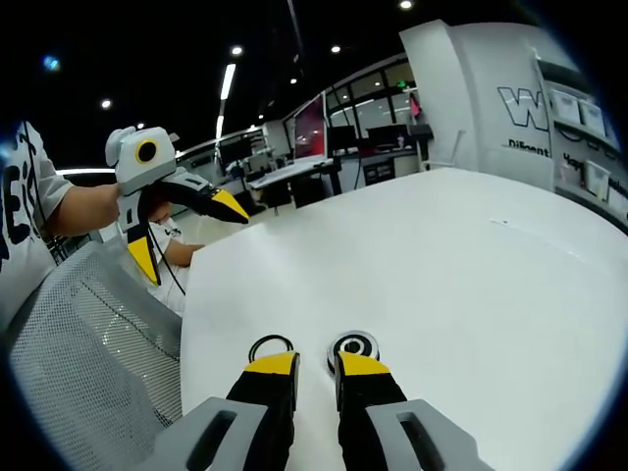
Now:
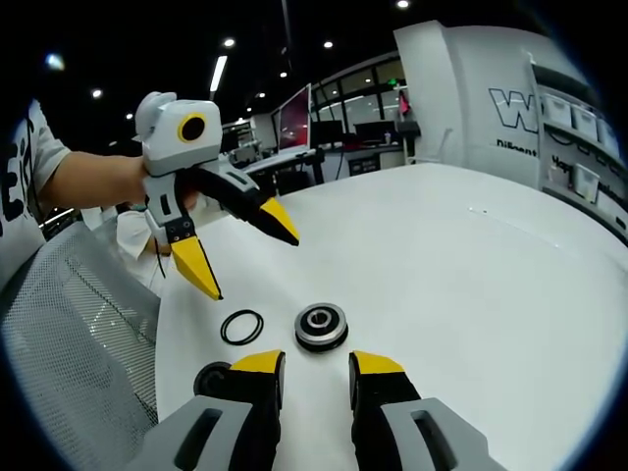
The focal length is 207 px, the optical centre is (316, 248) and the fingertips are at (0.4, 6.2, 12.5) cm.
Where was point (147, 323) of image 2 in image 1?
[162, 337]
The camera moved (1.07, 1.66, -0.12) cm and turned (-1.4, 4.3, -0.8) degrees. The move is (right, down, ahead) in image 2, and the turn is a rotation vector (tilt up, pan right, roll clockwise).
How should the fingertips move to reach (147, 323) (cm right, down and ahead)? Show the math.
Same point in image 1: (162, 337)
Lens distortion: too large to triangulate
Depth by eye ≈ 20.6 cm
Right of the camera ≈ -23.9 cm
Down from the camera ≈ 10.5 cm
Offset = (right, down, depth) − fingertips = (-23.9, 10.5, 20.6) − (0.4, 6.2, 12.5) = (-24.3, 4.3, 8.1) cm
Between the fingers? no
